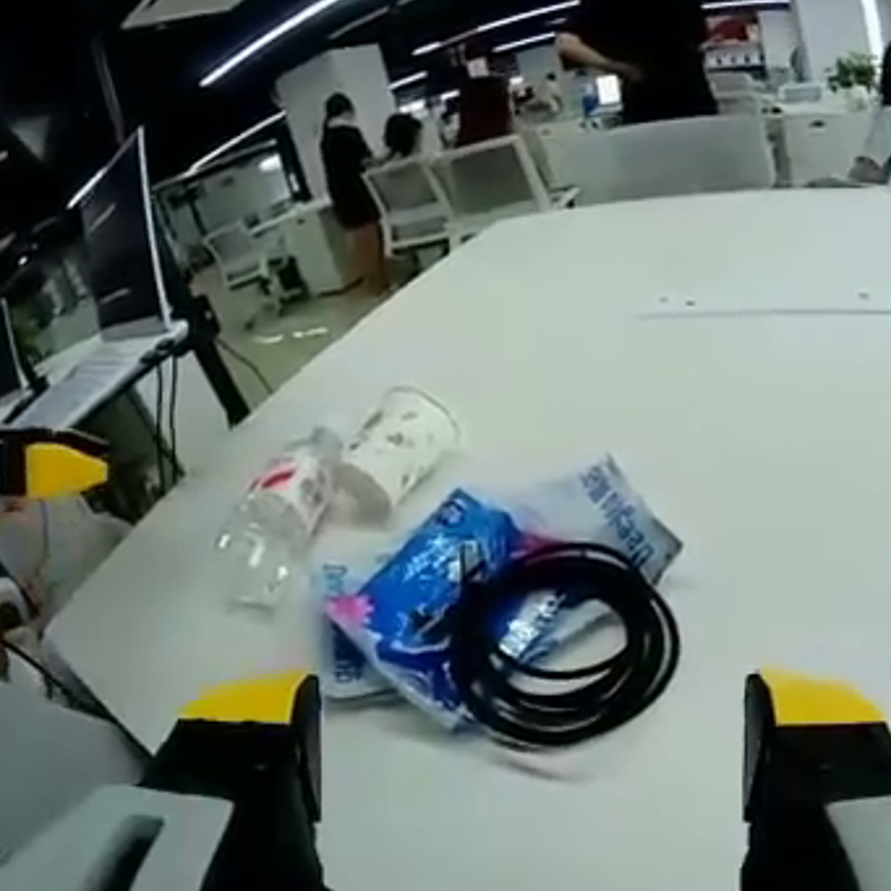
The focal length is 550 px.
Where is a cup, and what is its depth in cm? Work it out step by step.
Position in the image: (401, 442)
Opposite edges: (348, 495), (437, 403)
Apparent span = sqrt((437 - 348)^2 + (495 - 403)^2) = 128 px
Real span ≈ 9.8 cm
Depth = focal length * real span / apparent span = 550 * 9.8 / 128 = 42.1 cm
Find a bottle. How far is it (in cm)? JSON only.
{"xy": [262, 547], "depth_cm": 37.6}
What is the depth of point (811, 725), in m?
0.076
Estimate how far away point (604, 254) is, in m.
0.809
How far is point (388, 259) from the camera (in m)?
3.568
